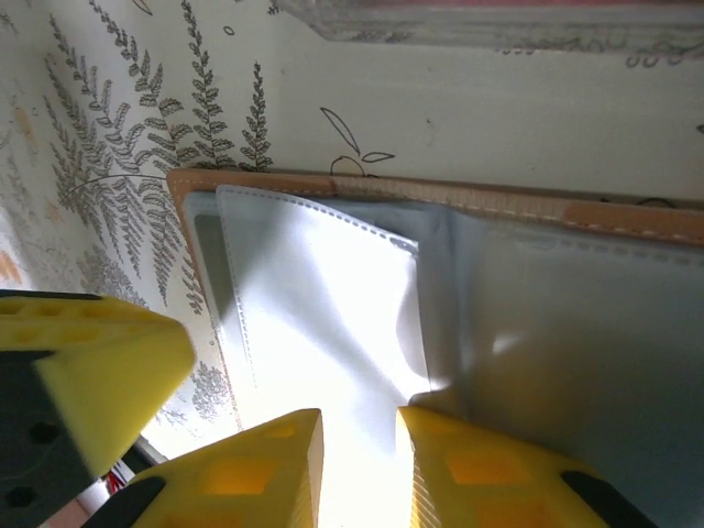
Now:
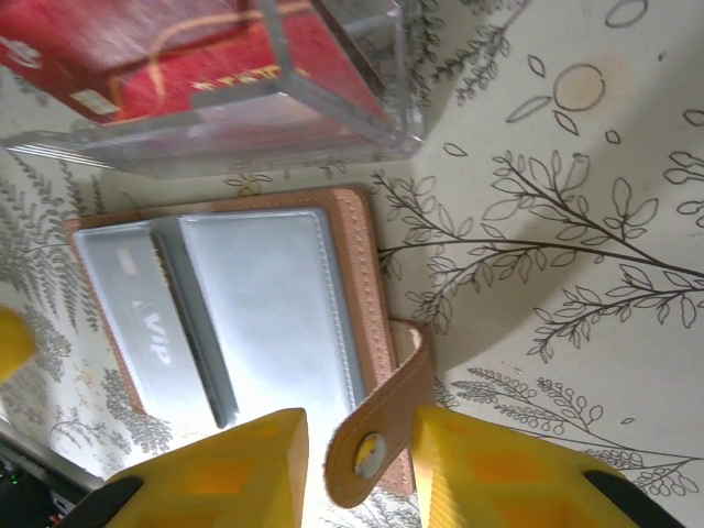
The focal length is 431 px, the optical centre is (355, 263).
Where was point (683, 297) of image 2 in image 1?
out of view
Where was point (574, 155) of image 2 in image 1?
out of view
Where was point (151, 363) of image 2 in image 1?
hidden
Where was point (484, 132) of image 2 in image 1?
out of view
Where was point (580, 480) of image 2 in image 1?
on the gripper
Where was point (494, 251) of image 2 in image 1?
out of view
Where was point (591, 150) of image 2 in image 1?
out of view
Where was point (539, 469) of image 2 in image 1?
on the gripper
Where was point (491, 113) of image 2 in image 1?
out of view
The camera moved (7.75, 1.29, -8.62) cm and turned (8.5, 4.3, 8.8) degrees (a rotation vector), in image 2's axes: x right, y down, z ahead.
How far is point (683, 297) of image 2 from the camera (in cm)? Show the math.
Same point in image 1: out of view, so can't triangulate
Depth ≈ 8.8 cm
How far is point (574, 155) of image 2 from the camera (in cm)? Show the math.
Same point in image 1: out of view, so can't triangulate
Depth ≈ 8.9 cm
